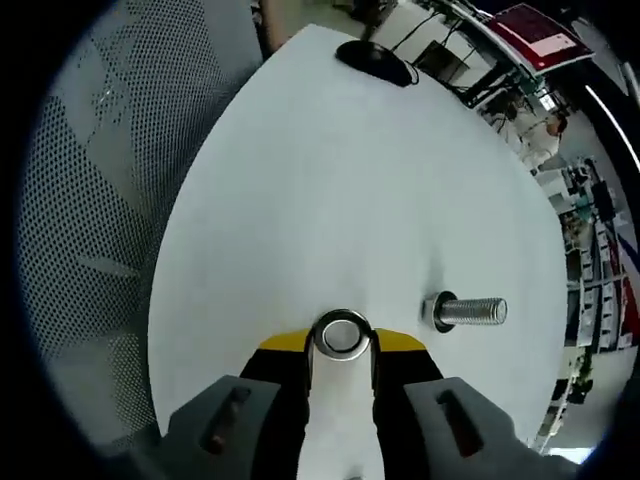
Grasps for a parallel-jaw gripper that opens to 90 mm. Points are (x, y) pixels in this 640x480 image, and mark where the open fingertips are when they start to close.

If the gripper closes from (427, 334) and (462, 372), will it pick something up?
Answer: No

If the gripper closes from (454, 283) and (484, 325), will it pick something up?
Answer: Yes

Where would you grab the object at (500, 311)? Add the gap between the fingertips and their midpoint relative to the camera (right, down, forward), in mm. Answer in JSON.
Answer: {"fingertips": [[459, 334], [475, 290]], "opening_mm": 38, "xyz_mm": [98, 54, 125]}

